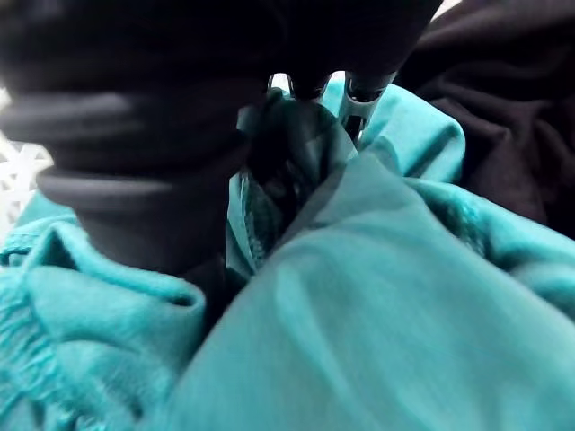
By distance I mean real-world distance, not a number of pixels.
Estimate the distance that separates the spot at pixel (385, 26) and the spot at pixel (144, 212).
Answer: About 0.068 metres
What's the range from the camera to the spot at pixel (385, 26)?
Answer: About 0.061 metres
is the spot at pixel (418, 136) nearer to camera compared to the spot at pixel (67, 388)
Return a boolean.
Answer: False
how far between the spot at pixel (281, 342) and the spot at pixel (70, 215)
Answer: About 0.079 metres
Give me the depth of the spot at pixel (420, 249).
Answer: About 0.067 metres
If I'm looking through this camera, how far away is the spot at pixel (70, 215)?
Answer: About 0.088 metres
How far does the camera sit from the spot at pixel (144, 212)?
Answer: About 0.059 metres
Tell me the distance from the viewpoint to the spot at pixel (281, 342).
Answer: About 0.060 metres
